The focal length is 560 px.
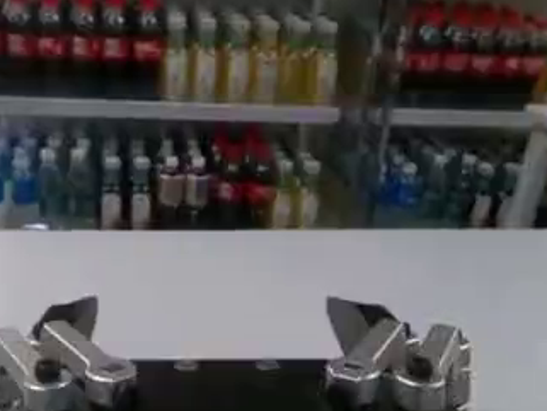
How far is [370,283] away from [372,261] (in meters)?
0.04

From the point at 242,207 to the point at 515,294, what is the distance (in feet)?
3.06

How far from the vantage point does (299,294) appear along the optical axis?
1.712 ft

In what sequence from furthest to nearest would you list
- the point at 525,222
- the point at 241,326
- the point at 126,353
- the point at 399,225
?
1. the point at 399,225
2. the point at 525,222
3. the point at 241,326
4. the point at 126,353

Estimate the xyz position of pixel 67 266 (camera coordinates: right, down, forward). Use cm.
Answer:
(-19.1, 5.7, 50.3)

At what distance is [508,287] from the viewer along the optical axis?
58.7cm

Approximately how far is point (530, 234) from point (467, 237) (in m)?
0.09

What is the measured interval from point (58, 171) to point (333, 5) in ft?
2.99

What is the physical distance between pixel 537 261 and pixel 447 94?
0.94m

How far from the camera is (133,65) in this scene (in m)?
1.26

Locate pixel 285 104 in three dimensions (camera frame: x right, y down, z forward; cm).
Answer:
(2.5, -24.6, 138.3)

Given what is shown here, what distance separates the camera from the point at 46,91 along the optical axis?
3.980 ft

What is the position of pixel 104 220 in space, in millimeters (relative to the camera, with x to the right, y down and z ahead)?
(-419, 39, 1357)

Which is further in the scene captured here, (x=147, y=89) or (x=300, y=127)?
(x=300, y=127)

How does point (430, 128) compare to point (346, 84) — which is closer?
point (346, 84)

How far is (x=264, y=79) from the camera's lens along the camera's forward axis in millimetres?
1339

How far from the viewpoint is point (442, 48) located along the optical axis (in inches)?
57.09

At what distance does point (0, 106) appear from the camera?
3.887 feet

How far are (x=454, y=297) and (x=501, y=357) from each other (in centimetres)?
8.1

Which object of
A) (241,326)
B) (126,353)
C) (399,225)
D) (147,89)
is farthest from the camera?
(399,225)

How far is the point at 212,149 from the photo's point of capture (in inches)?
56.66

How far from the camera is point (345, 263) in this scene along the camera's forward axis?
0.58 meters

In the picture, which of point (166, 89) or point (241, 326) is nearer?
point (241, 326)
